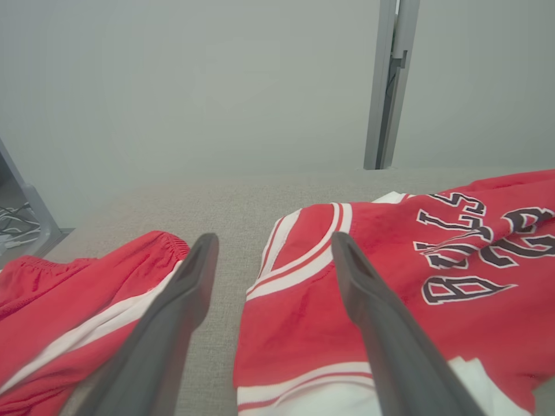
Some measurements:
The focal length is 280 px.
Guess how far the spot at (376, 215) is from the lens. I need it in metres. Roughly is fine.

Roughly 0.24 metres.

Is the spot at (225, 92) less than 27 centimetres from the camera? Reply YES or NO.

NO.

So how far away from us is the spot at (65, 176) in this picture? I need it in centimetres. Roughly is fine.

Roughly 79 centimetres.

